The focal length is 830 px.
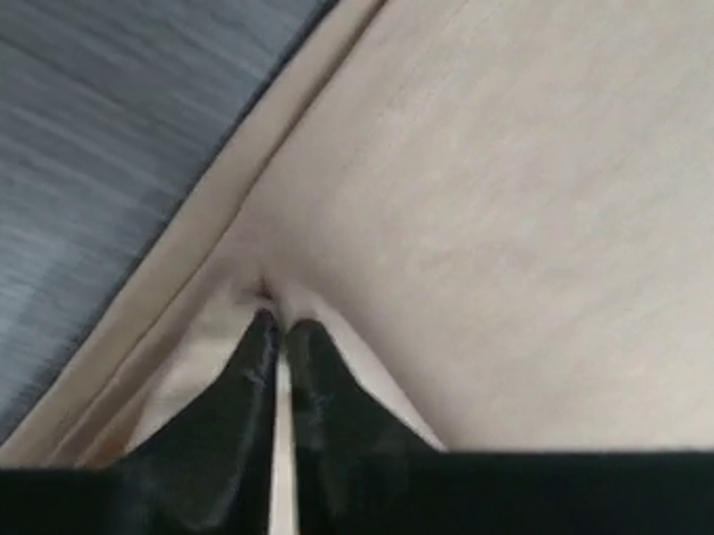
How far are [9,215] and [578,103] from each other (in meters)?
0.124

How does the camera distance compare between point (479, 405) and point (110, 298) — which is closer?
point (110, 298)

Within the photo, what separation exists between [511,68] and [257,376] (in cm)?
9.9

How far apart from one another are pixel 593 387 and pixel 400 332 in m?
0.068

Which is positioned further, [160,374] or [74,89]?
[160,374]

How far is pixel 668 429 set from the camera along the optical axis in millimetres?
260

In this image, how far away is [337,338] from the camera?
19.7 centimetres

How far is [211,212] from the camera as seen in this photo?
0.170 m

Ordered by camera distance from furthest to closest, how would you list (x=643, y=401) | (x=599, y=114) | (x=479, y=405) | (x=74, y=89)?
1. (x=643, y=401)
2. (x=479, y=405)
3. (x=599, y=114)
4. (x=74, y=89)

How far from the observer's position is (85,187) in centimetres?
15.8

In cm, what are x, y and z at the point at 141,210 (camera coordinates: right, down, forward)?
(-4.4, -1.2, 16.4)

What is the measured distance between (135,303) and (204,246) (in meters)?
0.019

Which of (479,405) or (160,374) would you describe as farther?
(479,405)

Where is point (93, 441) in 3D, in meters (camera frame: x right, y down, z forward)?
(-0.061, 0.040, 0.189)

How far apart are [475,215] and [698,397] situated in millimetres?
111

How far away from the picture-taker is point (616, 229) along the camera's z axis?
0.211m

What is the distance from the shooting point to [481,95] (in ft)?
0.584

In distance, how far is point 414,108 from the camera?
0.174 meters

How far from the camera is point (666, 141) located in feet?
0.662

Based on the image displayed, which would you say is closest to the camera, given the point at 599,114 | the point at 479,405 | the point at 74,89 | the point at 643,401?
the point at 74,89

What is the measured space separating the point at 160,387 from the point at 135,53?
77 millimetres

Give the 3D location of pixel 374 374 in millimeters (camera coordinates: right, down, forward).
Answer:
(4, 26, 207)

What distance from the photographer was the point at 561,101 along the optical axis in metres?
0.186
